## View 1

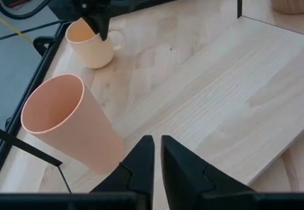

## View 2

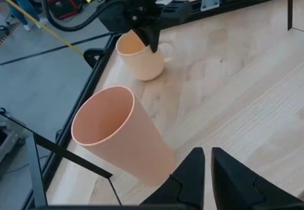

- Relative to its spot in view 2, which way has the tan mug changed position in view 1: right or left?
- left
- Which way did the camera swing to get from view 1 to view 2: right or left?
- left
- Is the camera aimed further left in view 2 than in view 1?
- yes
